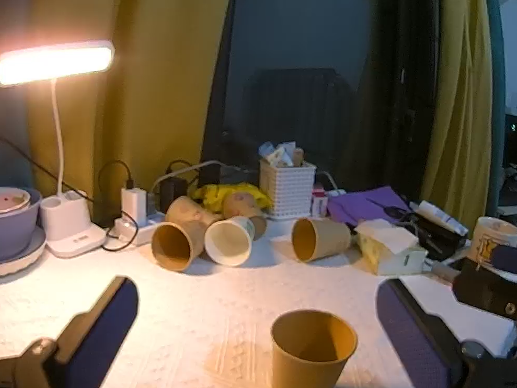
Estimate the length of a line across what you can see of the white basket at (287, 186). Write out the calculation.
Actual size ≈ 11.2 cm
Edges: (261, 189), (311, 191)
Apparent size = √((311 − 261)² + (191 − 189)²) = 50 px
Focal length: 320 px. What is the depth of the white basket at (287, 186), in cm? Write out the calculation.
Distance = focal length × actual size / apparent size = 320 × 11.2 / 50 = 71.7 cm
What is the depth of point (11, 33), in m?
0.339
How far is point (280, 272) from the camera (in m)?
0.482
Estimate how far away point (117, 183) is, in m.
0.549
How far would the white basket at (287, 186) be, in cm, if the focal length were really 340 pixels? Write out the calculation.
Distance = focal length × actual size / apparent size = 340 × 11.2 / 50 = 76.2 cm
